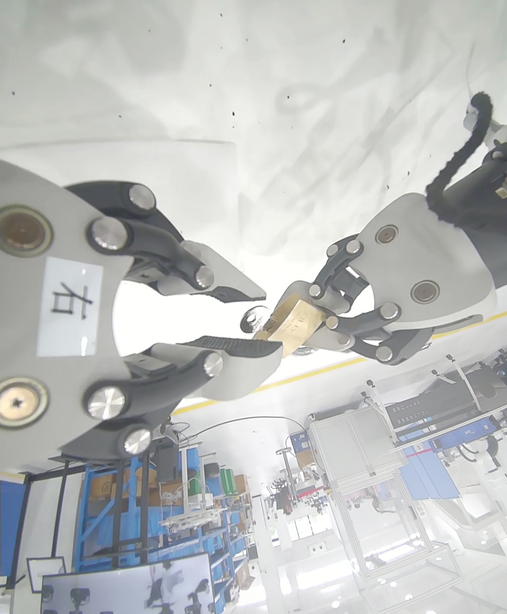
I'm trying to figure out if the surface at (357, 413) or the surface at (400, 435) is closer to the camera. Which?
the surface at (400, 435)
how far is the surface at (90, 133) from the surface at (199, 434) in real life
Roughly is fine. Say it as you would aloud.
ten feet
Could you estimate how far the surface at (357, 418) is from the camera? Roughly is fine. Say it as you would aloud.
ten feet
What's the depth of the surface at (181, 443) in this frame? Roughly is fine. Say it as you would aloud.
nine feet
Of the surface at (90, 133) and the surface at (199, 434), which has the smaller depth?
the surface at (90, 133)
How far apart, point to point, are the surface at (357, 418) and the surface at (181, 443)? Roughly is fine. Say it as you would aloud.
seven feet
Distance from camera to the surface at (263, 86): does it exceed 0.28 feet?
yes
